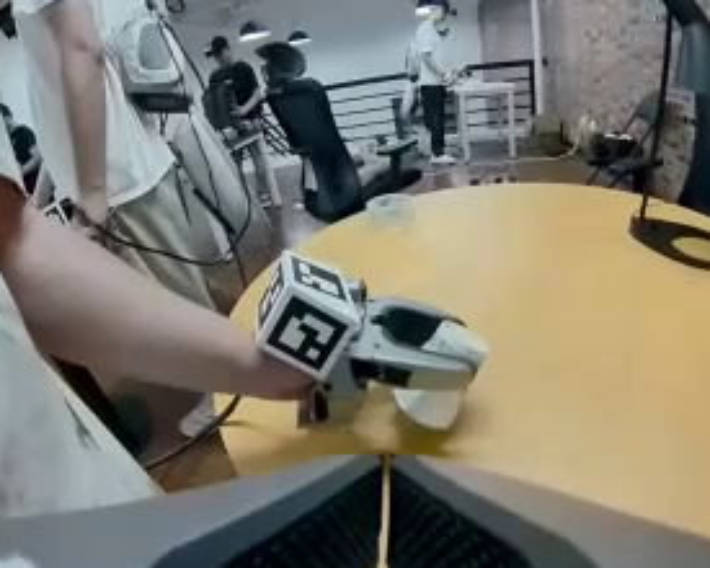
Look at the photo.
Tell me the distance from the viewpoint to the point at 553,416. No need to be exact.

358 millimetres

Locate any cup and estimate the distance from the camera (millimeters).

432,409, 358 millimetres

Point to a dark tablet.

no dark tablet in view

